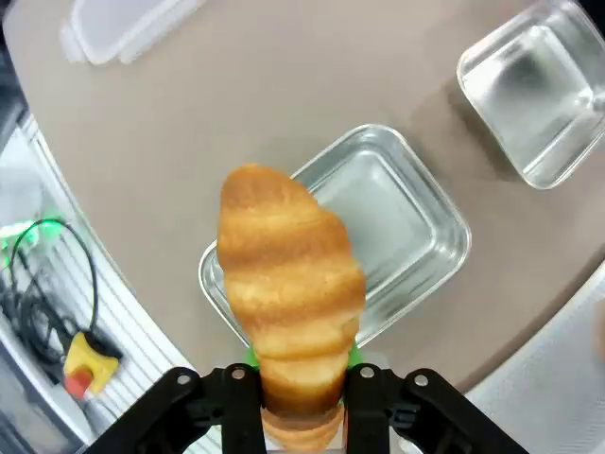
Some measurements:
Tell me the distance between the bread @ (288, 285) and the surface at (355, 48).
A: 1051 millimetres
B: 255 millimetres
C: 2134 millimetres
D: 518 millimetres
B: 255 millimetres
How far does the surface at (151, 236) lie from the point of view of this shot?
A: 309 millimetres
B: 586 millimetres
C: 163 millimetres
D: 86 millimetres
A: 309 millimetres
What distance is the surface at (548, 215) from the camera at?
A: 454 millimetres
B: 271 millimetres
B: 271 millimetres
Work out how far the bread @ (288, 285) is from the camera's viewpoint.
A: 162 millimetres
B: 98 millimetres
B: 98 millimetres
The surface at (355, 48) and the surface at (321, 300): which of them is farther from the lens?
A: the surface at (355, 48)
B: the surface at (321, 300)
A: the surface at (355, 48)
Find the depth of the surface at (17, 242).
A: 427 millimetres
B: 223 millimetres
A: 427 millimetres
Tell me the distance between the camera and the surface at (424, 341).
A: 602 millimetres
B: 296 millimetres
B: 296 millimetres
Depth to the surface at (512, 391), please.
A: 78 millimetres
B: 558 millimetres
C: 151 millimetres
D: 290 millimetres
D: 290 millimetres
